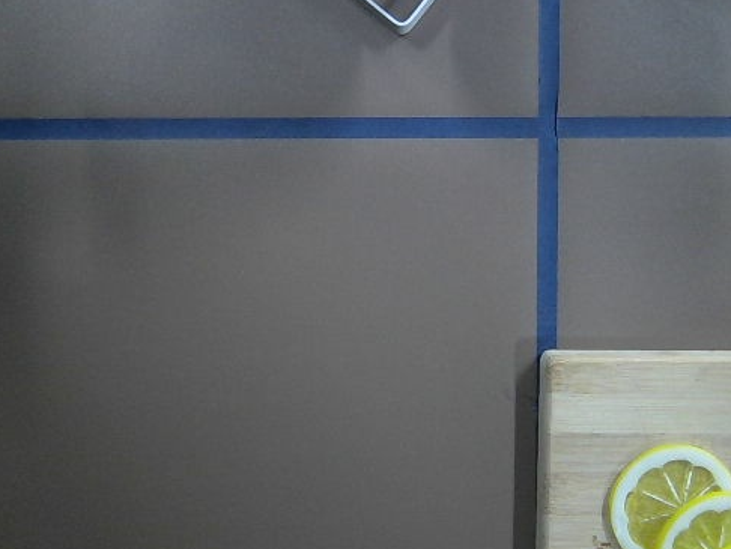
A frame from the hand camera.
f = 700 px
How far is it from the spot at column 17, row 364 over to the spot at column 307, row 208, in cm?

15.9 centimeters

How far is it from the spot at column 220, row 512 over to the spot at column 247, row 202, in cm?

15.0 centimeters

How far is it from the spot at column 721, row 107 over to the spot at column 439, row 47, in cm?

13.7 centimeters

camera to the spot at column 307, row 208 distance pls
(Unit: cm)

33.5 centimeters

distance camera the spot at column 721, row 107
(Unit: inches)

12.7 inches

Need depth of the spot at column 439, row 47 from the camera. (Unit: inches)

12.9 inches

